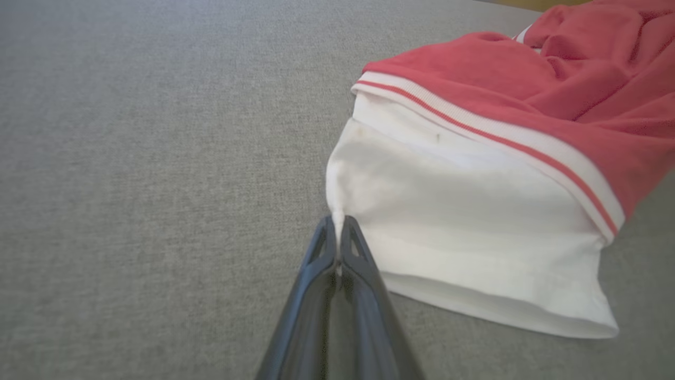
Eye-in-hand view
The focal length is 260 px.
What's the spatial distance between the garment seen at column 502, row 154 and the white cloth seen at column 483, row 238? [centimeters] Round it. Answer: 4 cm
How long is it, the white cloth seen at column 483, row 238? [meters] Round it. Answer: 0.13 m
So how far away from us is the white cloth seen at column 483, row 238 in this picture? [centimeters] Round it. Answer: 11 cm
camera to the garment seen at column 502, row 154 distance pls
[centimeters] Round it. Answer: 12 cm
